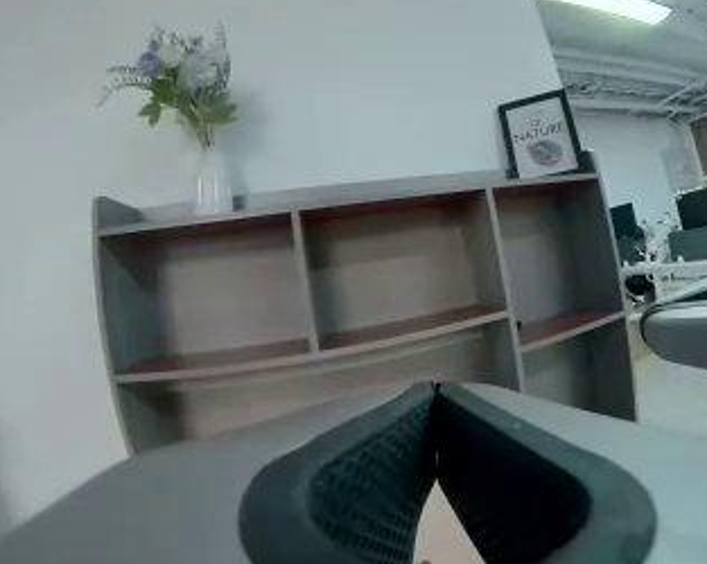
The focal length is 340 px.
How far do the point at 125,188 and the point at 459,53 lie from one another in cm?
77.9

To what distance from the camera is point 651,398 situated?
1.720 m

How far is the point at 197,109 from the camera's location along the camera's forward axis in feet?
1.693

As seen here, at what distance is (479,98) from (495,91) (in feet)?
0.170

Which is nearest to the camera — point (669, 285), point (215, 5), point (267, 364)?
point (267, 364)

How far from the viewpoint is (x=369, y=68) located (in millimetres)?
643

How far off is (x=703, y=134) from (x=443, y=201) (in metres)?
6.756

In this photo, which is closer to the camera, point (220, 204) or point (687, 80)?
point (220, 204)

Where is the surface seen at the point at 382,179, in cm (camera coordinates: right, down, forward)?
(5.4, -20.1, 64.9)

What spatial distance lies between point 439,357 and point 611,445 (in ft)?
2.020

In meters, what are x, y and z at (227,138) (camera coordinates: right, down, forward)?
(-0.256, -0.269, 0.631)

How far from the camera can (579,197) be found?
23.87 inches

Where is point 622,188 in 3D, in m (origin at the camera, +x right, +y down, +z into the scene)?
(3.637, -1.189, 3.605)

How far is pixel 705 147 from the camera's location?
11.592 feet

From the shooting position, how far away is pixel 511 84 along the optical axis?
2.187 feet

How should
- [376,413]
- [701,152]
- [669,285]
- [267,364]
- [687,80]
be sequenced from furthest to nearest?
[701,152] → [687,80] → [669,285] → [267,364] → [376,413]

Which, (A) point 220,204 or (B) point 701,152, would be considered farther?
(B) point 701,152

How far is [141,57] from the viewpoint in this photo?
410mm

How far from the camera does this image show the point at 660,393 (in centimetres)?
172.3

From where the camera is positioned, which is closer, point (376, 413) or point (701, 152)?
point (376, 413)

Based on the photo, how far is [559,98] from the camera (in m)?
0.579

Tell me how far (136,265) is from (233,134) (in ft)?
0.985

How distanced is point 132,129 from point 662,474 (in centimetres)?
83.6
